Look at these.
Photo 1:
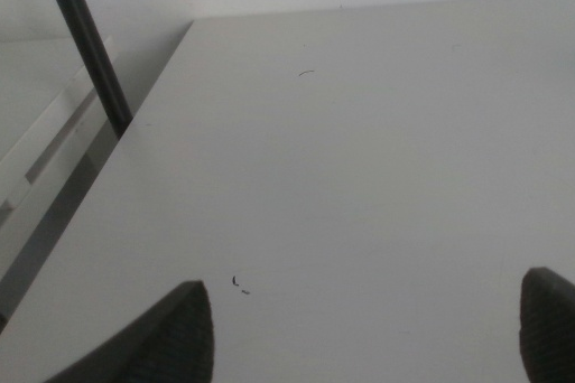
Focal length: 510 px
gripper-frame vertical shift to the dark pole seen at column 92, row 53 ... Up by 2.2cm.
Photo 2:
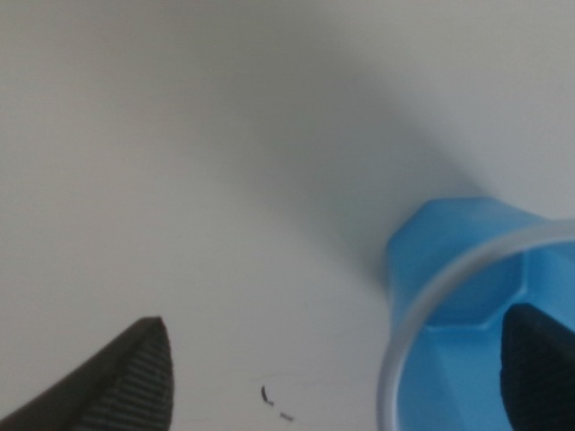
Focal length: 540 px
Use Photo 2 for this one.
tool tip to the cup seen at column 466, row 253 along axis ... 6.1cm.
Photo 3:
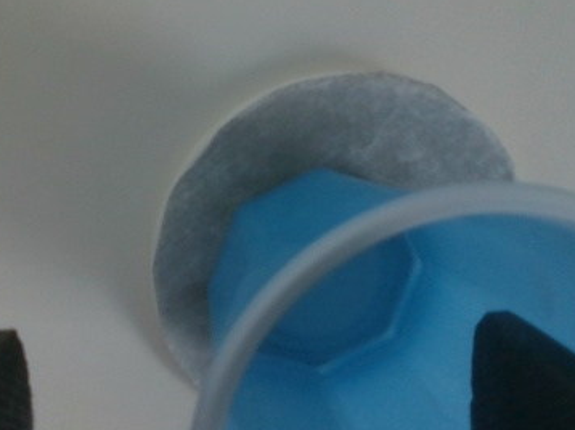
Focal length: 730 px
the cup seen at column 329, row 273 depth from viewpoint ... 16.8cm.
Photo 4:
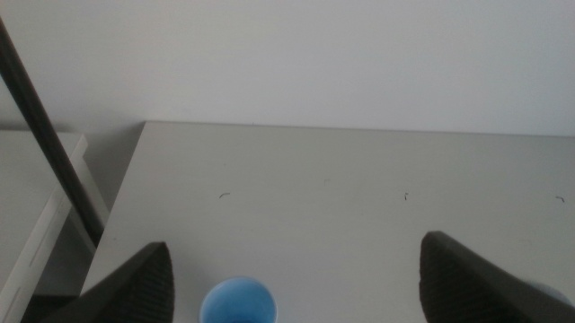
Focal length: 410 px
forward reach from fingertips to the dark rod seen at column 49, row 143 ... 30.1cm.
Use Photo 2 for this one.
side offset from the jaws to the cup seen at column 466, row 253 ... Right by 4.3cm.
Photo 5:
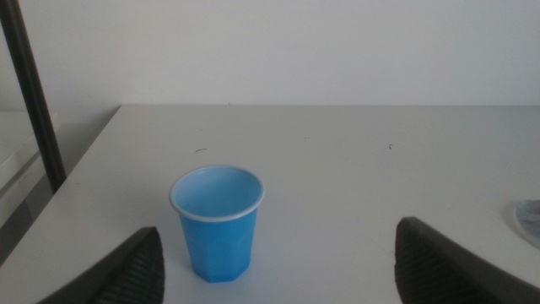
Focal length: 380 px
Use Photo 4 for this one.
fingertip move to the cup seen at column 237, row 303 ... Left by 5.3cm, down by 20.6cm, forward by 23.0cm.
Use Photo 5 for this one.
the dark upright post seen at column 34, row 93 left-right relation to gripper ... Left.
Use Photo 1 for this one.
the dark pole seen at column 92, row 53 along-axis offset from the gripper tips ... 32.1cm.
